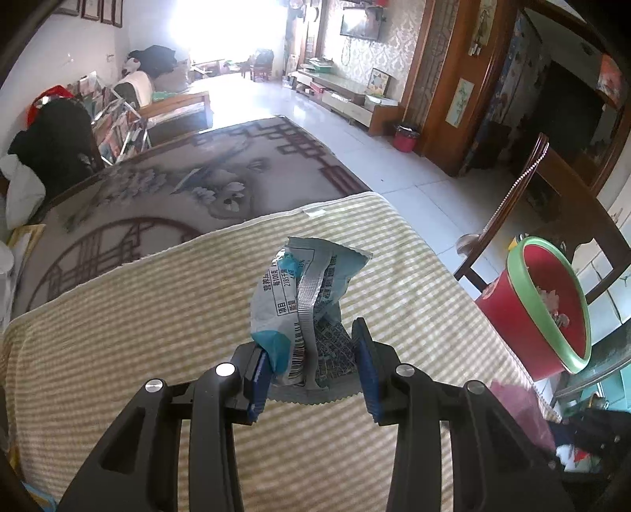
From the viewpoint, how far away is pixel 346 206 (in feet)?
1.090

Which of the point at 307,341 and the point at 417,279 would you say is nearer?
the point at 307,341

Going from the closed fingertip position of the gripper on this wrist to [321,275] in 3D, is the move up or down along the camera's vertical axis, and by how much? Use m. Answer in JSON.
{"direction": "up", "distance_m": 0.030}

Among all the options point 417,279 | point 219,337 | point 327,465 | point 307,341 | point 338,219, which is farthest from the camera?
point 338,219

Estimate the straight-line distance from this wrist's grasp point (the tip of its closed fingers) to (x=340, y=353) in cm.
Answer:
2.4

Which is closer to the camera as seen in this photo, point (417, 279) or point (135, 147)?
point (417, 279)

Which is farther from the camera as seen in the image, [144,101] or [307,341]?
[144,101]

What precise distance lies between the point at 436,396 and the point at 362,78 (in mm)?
3308

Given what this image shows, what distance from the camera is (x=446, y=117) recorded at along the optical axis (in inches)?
66.29

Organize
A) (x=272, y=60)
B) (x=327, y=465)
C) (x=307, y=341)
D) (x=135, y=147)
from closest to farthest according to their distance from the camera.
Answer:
(x=307, y=341), (x=327, y=465), (x=135, y=147), (x=272, y=60)

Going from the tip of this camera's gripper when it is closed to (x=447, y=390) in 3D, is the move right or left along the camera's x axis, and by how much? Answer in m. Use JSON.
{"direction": "right", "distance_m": 0.048}

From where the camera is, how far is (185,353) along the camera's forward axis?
0.196 meters

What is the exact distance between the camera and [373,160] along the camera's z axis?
1.889 meters

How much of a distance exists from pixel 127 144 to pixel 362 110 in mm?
2160

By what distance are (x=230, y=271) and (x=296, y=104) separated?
3173 mm

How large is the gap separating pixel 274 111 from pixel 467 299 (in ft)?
9.676

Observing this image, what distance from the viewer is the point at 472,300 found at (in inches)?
10.39

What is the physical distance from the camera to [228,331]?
0.216 m

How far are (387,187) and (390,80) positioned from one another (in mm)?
1516

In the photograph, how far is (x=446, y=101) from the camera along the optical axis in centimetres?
158.3

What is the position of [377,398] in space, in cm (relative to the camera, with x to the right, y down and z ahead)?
(2.0, 4.4, 7.0)

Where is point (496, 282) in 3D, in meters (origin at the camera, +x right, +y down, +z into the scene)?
(0.295, 0.027, 0.315)

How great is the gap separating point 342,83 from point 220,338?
316.4cm

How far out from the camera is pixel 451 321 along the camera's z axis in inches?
9.61

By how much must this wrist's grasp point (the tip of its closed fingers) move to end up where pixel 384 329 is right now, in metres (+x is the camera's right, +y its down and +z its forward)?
(0.070, 0.030, 0.103)

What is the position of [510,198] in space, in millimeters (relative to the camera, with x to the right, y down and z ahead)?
(503, -174, 457)

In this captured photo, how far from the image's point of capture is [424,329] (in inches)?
9.32
